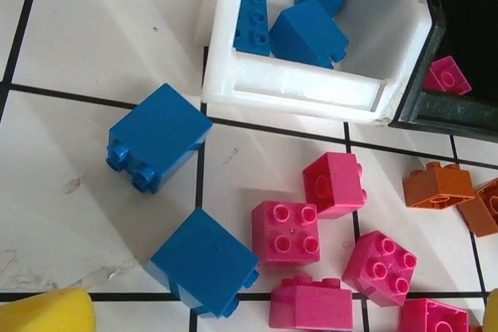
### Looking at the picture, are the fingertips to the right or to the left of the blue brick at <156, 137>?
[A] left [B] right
[B]

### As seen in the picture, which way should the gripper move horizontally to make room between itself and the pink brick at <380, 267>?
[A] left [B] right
[A]

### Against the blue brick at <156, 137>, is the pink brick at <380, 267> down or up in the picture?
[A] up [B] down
[B]

